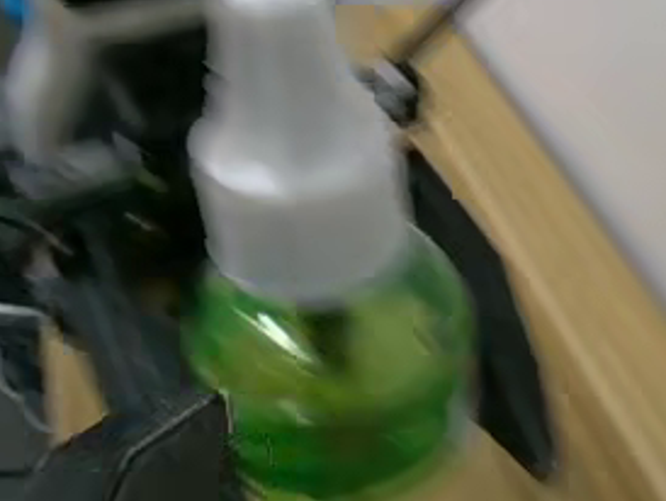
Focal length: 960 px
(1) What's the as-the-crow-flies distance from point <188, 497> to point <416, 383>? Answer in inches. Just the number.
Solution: 2.0
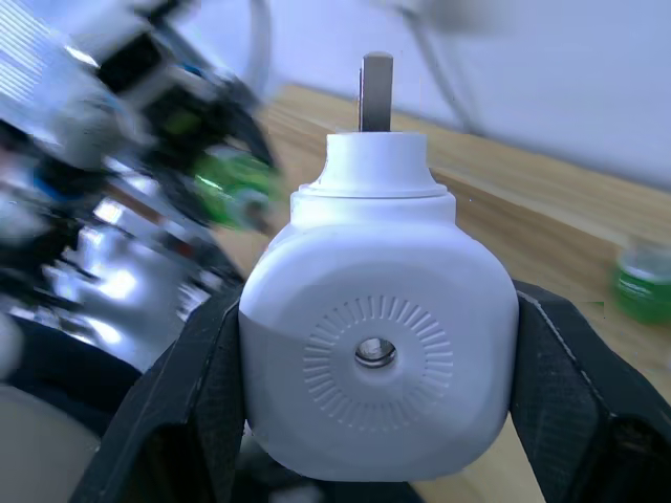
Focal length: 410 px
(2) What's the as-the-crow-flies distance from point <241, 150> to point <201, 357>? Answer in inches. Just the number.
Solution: 7.8
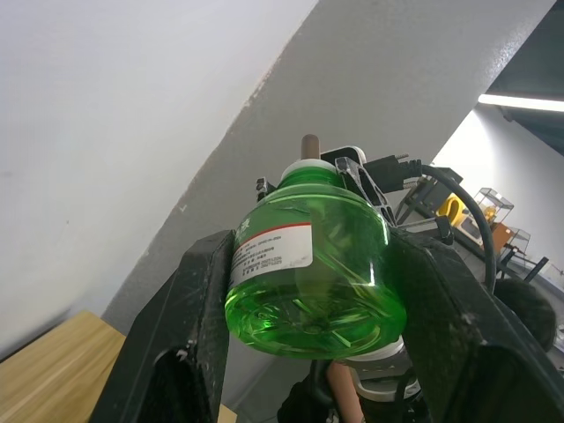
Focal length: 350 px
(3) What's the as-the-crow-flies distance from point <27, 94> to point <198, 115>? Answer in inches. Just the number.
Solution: 11.3
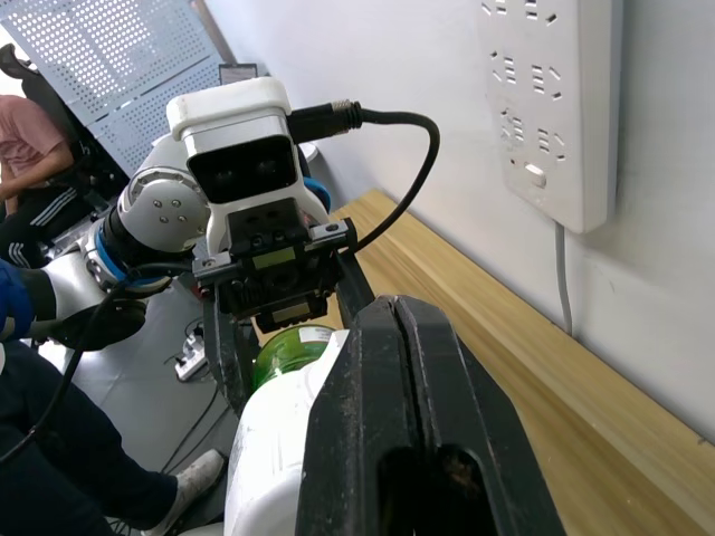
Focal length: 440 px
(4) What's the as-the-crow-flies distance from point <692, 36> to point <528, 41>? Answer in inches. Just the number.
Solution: 2.9
